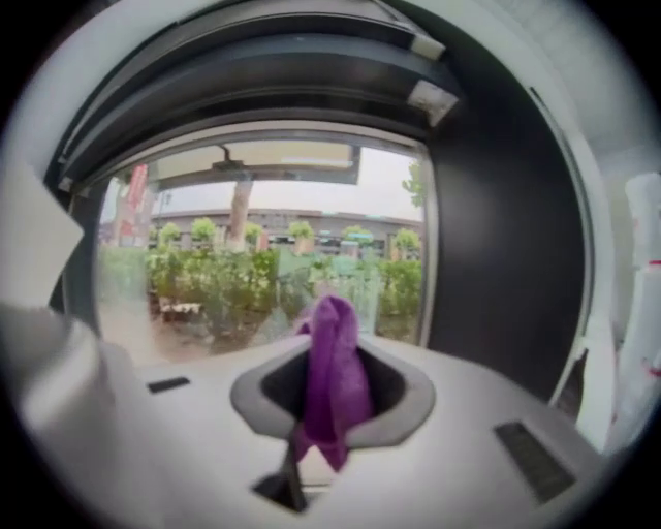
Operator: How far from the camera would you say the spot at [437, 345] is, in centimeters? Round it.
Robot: 12 centimetres
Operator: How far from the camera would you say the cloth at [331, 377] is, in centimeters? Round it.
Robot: 8 centimetres
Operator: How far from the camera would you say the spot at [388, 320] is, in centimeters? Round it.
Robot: 15 centimetres
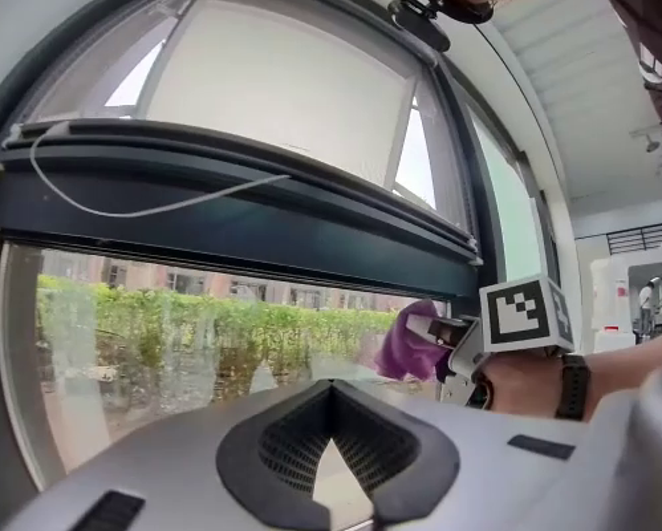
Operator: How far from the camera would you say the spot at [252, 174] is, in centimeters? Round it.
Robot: 17 centimetres
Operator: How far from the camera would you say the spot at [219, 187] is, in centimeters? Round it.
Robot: 17 centimetres
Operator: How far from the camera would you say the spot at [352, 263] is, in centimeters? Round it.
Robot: 24 centimetres
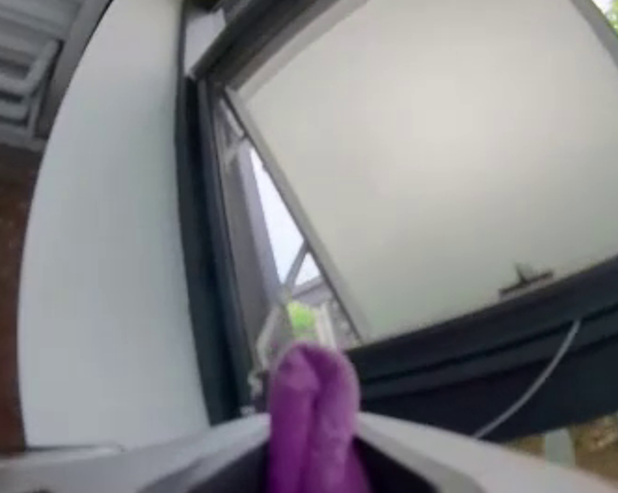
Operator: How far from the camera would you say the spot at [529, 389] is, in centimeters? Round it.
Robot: 20 centimetres
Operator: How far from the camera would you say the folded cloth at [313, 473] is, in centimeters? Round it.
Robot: 7 centimetres
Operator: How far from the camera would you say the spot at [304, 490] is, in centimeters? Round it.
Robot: 7 centimetres
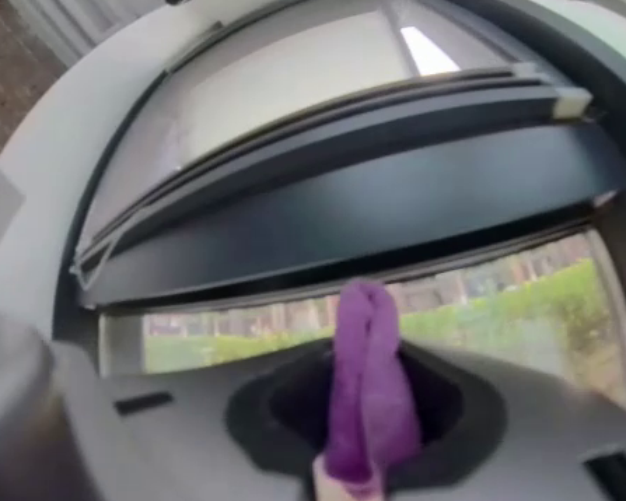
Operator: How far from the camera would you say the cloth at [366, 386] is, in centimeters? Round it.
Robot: 8 centimetres
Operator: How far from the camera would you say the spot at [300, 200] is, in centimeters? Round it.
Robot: 14 centimetres
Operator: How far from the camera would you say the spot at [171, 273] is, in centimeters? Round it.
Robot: 18 centimetres
